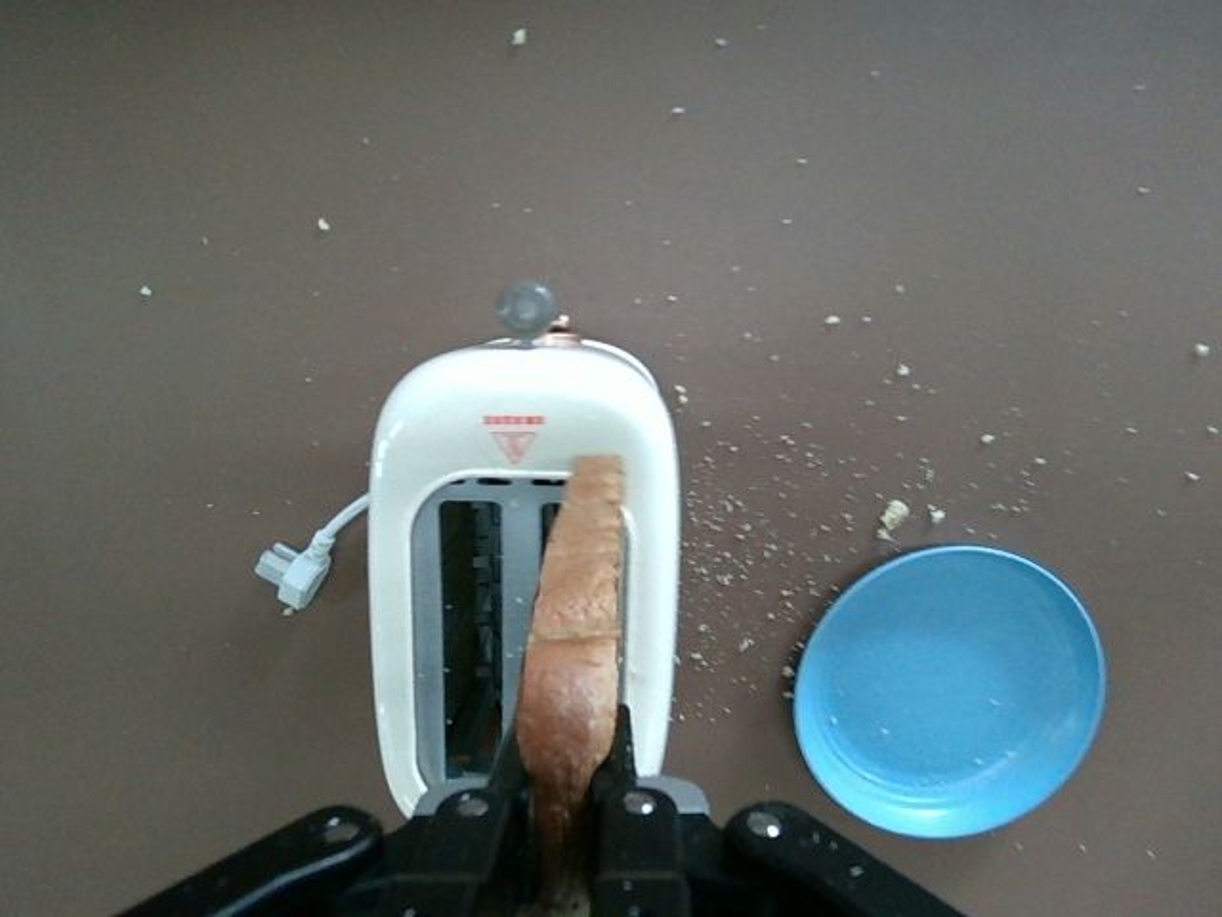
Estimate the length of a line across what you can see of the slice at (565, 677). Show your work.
Physical size ≈ 1.8 cm
Edge pixels: (524, 671), (618, 685)
Apparent size = √((618 - 524)² + (685 - 671)²) = 95 px
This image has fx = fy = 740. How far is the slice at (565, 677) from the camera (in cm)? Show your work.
Distance from the camera = focal length × physical size / apparent size = 740 × 1.8 / 95 = 14.0 cm
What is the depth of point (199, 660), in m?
0.473
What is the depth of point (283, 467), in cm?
45.2
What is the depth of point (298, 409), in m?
0.446
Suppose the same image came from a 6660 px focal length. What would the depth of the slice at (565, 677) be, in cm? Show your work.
Distance from the camera = focal length × physical size / apparent size = 6660 × 1.8 / 95 = 126.2 cm
